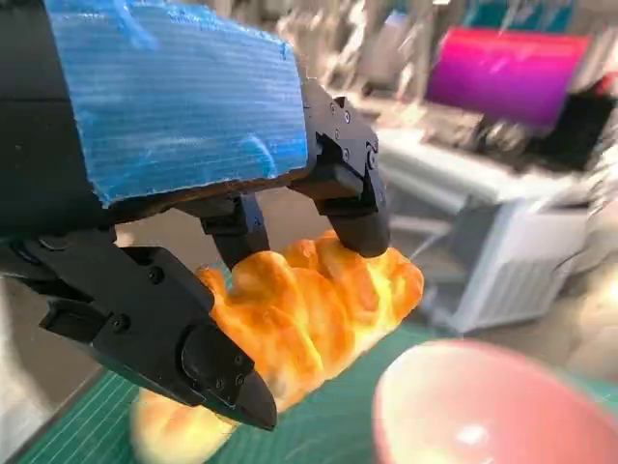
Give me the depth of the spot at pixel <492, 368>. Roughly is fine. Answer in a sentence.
In this image, the depth of the spot at pixel <492, 368> is roughly 31 cm.
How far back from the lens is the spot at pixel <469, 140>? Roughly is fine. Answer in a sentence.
Along the camera's viewing axis, the spot at pixel <469, 140> is 161 cm out.
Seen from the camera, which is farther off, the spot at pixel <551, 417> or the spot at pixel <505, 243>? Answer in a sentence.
Of the spot at pixel <551, 417> and the spot at pixel <505, 243>, the one farther from the camera is the spot at pixel <505, 243>.
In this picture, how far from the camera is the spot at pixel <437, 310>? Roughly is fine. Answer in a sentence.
The distance between the camera and the spot at pixel <437, 310> comes out to 145 cm.
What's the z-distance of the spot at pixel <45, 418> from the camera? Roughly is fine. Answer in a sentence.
From the viewpoint of this photo, the spot at pixel <45, 418> is 28 cm away.
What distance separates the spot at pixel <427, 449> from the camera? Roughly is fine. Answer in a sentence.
In this image, the depth of the spot at pixel <427, 449> is roughly 30 cm.
